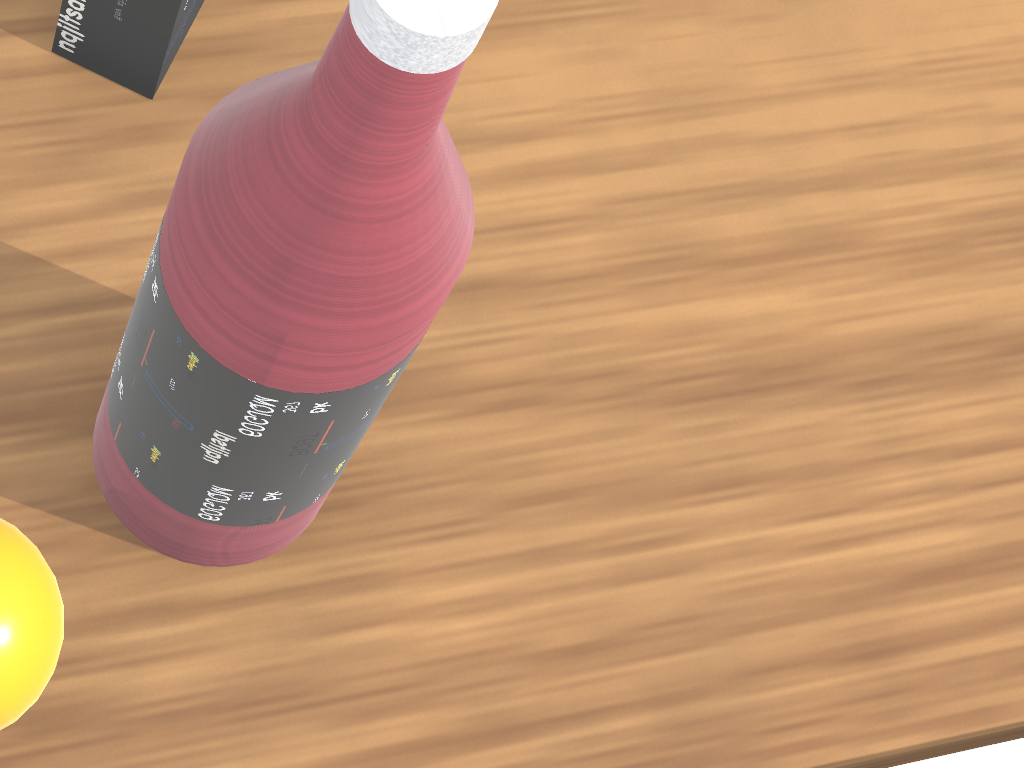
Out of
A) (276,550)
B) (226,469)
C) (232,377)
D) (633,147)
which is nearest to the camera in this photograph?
(232,377)

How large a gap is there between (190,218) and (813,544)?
30.2 centimetres

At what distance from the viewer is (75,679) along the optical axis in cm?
80.4

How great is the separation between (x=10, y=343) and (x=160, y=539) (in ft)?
0.266

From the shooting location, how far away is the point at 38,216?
85.5 centimetres

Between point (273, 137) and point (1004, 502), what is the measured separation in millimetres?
368

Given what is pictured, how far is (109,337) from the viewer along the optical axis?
847 millimetres

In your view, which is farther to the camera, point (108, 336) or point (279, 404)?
point (108, 336)

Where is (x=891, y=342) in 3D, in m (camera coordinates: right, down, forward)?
(0.131, -0.014, 0.920)

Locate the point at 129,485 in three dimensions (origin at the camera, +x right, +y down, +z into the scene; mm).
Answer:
(-114, 30, 799)

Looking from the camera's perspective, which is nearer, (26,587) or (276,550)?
(26,587)

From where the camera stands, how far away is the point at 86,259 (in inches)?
33.63

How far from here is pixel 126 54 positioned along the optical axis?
2.823 feet

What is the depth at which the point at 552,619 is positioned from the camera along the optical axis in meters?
0.851

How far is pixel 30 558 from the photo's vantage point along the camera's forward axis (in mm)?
759

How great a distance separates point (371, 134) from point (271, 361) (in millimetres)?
90

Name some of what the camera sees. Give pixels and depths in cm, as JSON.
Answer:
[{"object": "bottle", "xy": [290, 285], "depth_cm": 64.9}]

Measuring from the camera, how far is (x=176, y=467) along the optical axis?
762 mm
